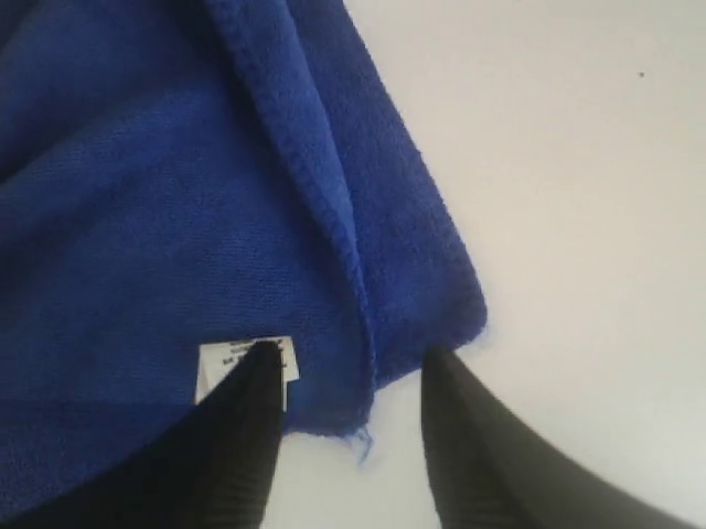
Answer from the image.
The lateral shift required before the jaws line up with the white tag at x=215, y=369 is 1.5 inches to the left.
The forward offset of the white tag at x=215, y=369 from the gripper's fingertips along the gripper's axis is 1.2 inches.
